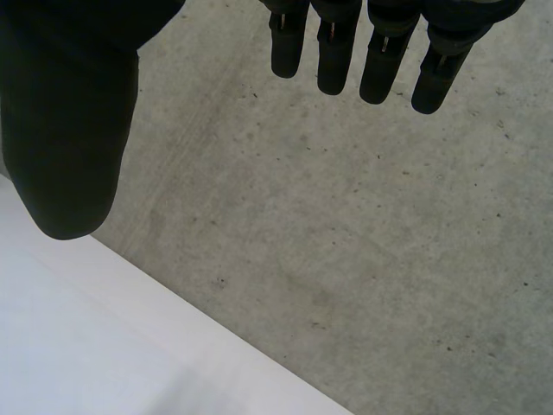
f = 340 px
Query: Roughly how far is the spot at (147,295) from the spot at (495,354) in the actual scene, in mm? Leave out the unit.
Result: 653
Query: Tell me how far into the scene the spot at (504,329) sits, measured from the camera. I need it in mm. Leave out the unit.
Result: 618
Query: Taking 1000 millimetres as the threshold, is the spot at (536,391) beyond it from the camera?
Result: no
Query: Find the distance between the spot at (492,149) and the camera. I need it in mm. Leave out the unit.
Result: 612
Query: Is distance camera to the spot at (147,295) smaller than 1000 millimetres?
Result: yes
